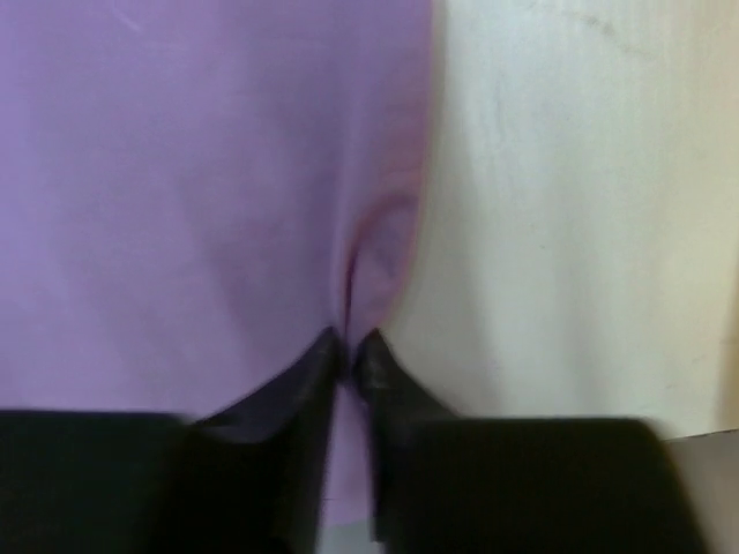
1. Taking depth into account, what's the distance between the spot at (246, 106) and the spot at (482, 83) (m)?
0.059
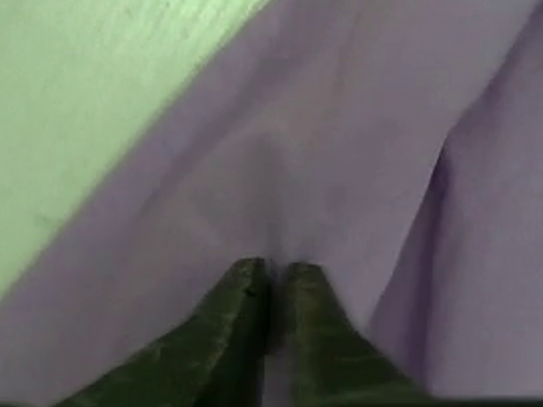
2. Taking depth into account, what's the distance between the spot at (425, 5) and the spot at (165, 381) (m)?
0.129
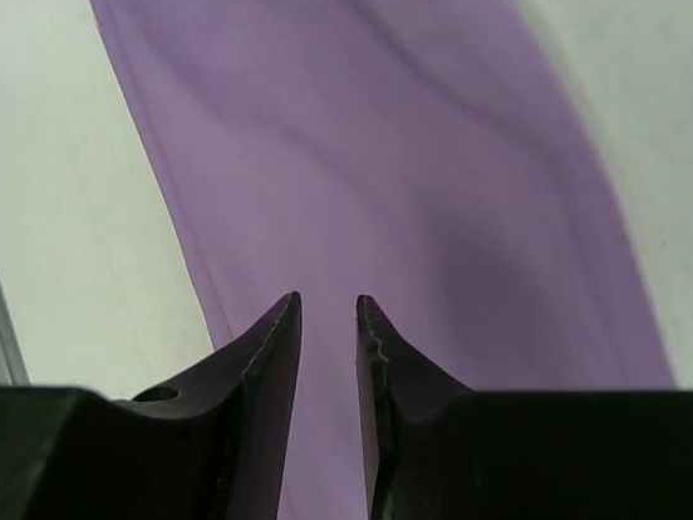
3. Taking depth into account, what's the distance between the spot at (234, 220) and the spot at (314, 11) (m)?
0.120
